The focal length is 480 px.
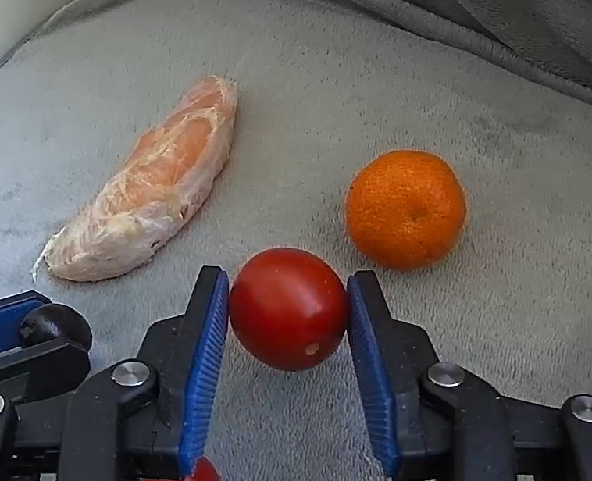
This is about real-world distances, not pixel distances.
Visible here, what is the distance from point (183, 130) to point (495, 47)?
14.3 cm

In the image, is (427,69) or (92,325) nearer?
(92,325)

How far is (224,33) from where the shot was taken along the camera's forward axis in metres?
0.234

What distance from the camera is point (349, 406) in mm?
136

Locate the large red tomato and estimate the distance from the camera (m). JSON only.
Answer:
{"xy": [289, 309], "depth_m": 0.113}

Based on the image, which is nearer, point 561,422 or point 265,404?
point 561,422

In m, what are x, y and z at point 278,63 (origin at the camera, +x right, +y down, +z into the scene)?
(-0.008, -0.082, 0.214)

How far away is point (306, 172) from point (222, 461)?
108 millimetres

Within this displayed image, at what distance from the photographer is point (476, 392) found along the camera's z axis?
0.259 ft

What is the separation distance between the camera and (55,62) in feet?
0.838

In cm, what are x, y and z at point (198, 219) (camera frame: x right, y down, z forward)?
(-3.7, -0.8, 18.0)

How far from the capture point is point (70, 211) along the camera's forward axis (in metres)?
0.192

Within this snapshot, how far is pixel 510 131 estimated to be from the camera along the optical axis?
0.171 metres

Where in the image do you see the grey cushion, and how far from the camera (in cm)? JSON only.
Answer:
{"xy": [553, 153], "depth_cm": 16.3}

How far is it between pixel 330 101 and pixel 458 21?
0.077 metres

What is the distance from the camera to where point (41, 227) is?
0.191 metres

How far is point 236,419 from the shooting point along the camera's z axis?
0.458 feet

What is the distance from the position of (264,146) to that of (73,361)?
11.0cm

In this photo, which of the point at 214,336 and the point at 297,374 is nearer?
the point at 214,336
